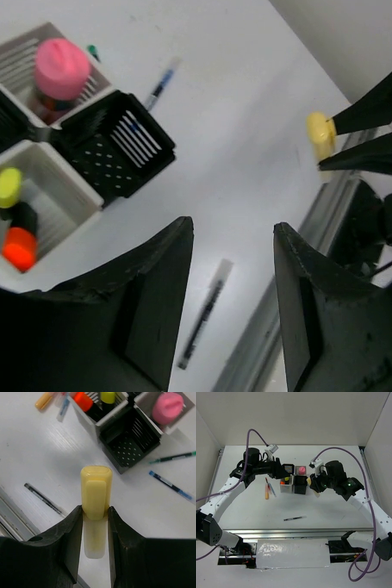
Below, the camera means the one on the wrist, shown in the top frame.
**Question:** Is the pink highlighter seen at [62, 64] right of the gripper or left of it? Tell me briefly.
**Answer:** left

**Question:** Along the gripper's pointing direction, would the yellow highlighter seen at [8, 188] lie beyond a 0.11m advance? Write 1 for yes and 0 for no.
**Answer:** 0

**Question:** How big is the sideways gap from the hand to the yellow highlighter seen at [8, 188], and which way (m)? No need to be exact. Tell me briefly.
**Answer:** Estimate: 0.17m left.

